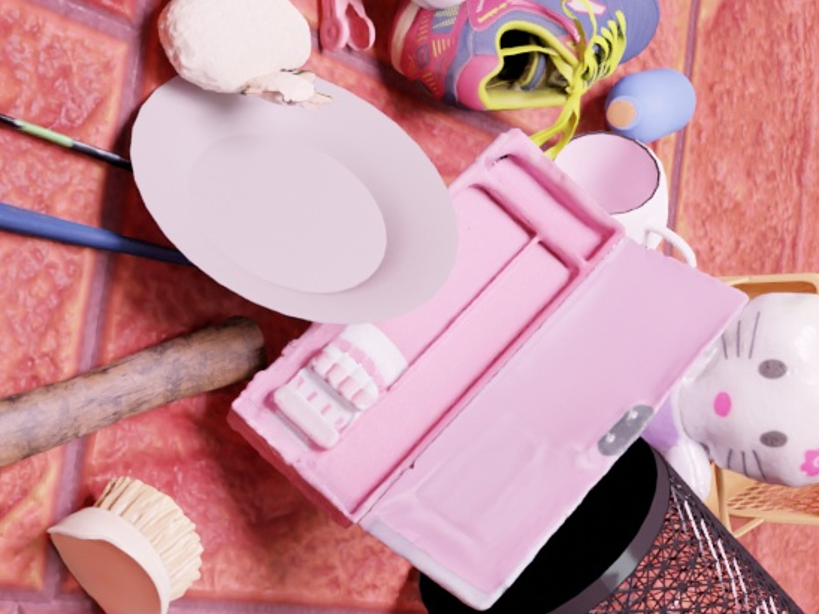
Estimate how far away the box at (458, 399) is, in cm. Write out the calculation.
Edges: (603, 211), (336, 518)
True span: about 21.4 cm
Apparent span = sqrt((603 - 336)^2 + (518 - 211)^2) = 407 px
Focal length: about 1370 px
Depth = focal length * true span / apparent span = 1370 * 21.4 / 407 = 72.0 cm
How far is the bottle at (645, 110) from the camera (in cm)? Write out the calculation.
Edges: (604, 105), (696, 105)
True span: about 6.2 cm
Apparent span = 696 - 604 = 92 px
Depth = focal length * true span / apparent span = 1370 * 6.2 / 92 = 92.3 cm
